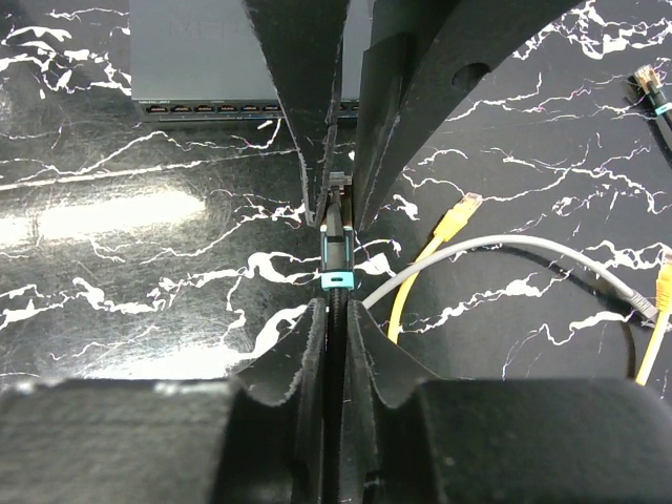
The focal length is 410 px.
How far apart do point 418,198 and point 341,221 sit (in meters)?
0.162

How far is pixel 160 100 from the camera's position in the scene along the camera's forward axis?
0.249m

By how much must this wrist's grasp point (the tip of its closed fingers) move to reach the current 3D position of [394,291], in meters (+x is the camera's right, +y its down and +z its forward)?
(0.038, 0.004, 0.129)

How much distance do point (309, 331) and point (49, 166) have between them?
0.767 feet

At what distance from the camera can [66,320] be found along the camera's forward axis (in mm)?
237

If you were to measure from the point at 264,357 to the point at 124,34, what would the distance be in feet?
0.941

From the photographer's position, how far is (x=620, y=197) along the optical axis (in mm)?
332

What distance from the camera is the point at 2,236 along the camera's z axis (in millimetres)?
240

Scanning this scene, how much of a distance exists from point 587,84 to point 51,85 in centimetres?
40.9

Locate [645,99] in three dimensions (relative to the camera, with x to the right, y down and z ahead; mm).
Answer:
(269, -138, 358)

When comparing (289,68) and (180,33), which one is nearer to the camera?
(289,68)

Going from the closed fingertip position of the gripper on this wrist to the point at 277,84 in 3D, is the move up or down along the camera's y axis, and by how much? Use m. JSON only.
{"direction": "up", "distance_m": 0.058}

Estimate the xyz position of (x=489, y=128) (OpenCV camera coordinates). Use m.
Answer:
(0.117, -0.100, 0.320)

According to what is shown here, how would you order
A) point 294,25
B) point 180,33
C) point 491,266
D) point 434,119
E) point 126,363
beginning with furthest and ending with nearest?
point 491,266 → point 180,33 → point 126,363 → point 434,119 → point 294,25

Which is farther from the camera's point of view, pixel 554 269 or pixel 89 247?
pixel 554 269

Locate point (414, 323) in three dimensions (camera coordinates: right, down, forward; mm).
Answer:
(50, 45, 277)

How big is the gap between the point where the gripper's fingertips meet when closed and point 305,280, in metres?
0.121

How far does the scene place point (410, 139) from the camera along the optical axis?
0.110 meters

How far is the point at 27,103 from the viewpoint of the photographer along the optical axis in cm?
25.8

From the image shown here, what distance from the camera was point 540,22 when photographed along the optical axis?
0.074 metres

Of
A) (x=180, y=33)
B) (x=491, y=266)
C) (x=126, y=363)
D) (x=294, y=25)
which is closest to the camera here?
(x=294, y=25)

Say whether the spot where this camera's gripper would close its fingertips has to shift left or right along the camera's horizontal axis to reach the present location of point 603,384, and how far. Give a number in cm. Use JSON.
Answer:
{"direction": "right", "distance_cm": 2.4}

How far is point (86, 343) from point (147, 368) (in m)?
0.037

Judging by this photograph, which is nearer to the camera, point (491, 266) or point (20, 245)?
point (20, 245)

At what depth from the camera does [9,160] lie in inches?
9.79

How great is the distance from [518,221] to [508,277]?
0.045 meters

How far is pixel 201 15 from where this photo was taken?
0.870 feet
